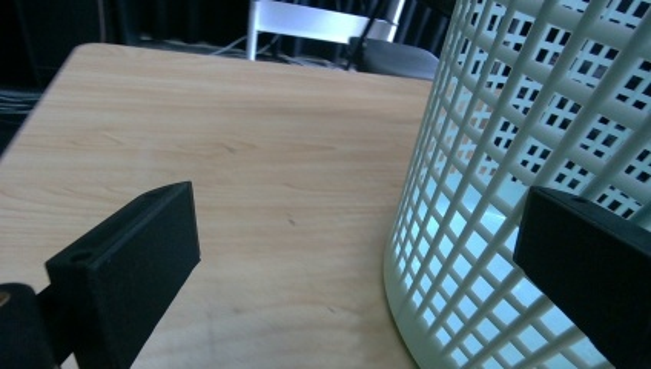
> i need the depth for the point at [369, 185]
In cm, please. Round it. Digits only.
28
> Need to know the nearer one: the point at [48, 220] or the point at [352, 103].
point at [48, 220]
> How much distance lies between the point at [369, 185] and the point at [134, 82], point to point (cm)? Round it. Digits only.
25
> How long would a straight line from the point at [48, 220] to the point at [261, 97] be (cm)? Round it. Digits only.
22
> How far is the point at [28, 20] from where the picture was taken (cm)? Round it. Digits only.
106
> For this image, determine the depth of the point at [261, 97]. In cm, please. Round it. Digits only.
36
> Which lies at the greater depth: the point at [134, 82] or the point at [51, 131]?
point at [134, 82]
